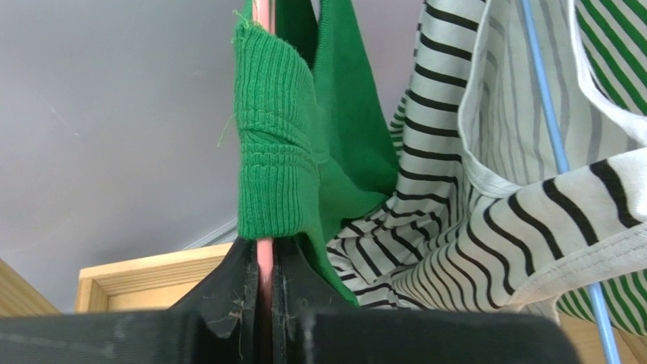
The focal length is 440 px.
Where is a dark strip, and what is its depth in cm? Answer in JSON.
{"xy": [550, 188], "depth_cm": 15.3}
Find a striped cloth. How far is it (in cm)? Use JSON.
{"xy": [496, 232], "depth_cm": 19.2}
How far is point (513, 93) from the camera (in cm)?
20.5
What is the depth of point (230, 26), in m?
0.443
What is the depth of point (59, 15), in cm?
35.1
